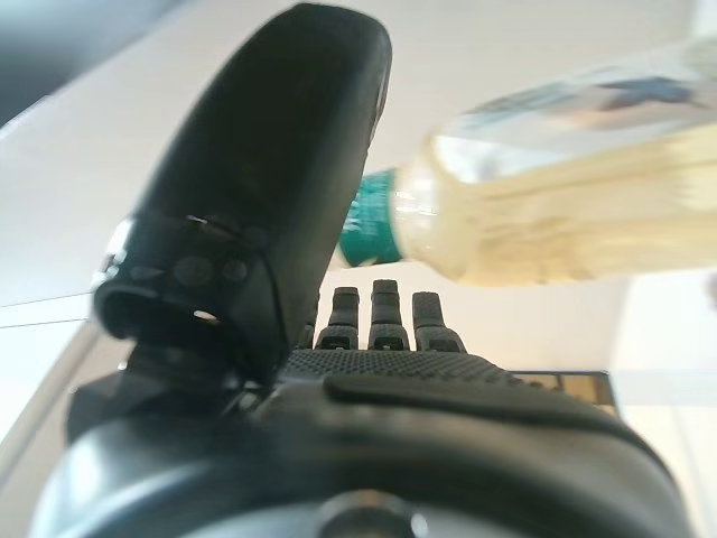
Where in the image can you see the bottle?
(560, 212)

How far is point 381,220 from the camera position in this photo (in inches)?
5.50
